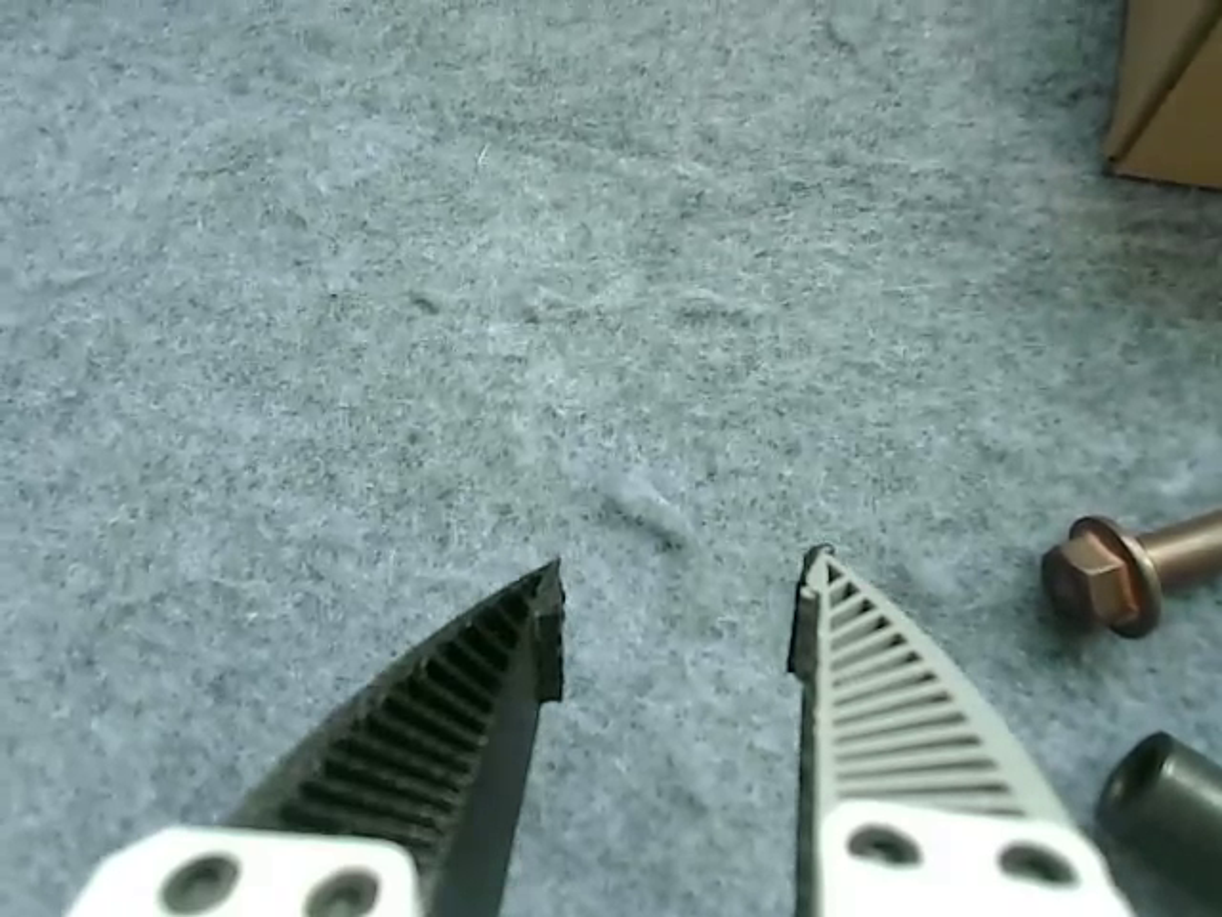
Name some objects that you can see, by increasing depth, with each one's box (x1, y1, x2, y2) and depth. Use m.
black cylindrical socket: [1098, 734, 1222, 907], 0.125 m
bronze hex flange bolt: [1043, 510, 1222, 638], 0.135 m
brown cardboard box: [1106, 0, 1222, 187], 0.153 m

